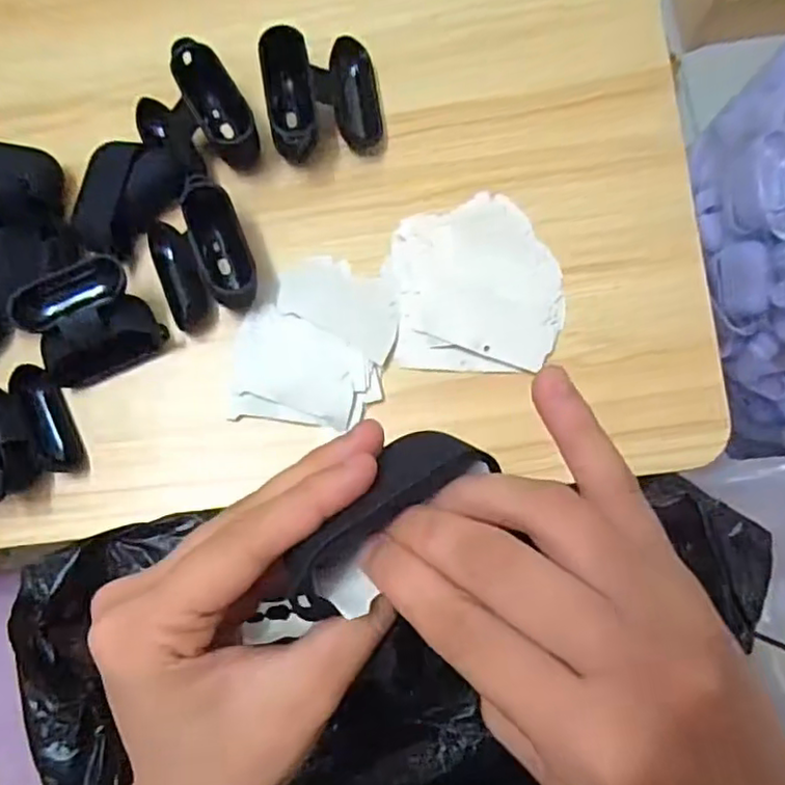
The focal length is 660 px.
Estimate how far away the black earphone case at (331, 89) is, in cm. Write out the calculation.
Opposite edges: (292, 27), (292, 165)
Real span: about 7.9 cm
Span in the image = 165 - 27 = 138 px
Depth = focal length * real span / span in the image = 660 * 7.9 / 138 = 37.8 cm
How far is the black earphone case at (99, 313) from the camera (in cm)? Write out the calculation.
Opposite edges: (58, 270), (126, 371)
Real span: about 6.6 cm
Span in the image = sqrt((126 - 58)^2 + (371 - 270)^2) = 122 px
Depth = focal length * real span / span in the image = 660 * 6.6 / 122 = 35.7 cm
